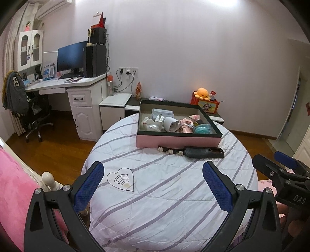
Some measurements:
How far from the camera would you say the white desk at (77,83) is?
About 36.1 inches.
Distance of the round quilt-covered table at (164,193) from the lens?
About 9.2 inches.
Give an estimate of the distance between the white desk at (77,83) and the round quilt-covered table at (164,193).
About 45.4 inches.
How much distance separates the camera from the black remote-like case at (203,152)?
About 13.2 inches.
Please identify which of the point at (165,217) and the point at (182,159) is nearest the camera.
The point at (165,217).
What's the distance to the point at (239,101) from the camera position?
About 57.7 inches.
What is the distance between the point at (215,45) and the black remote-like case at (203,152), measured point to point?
About 58.5 inches.
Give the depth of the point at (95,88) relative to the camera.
About 42.4 inches.
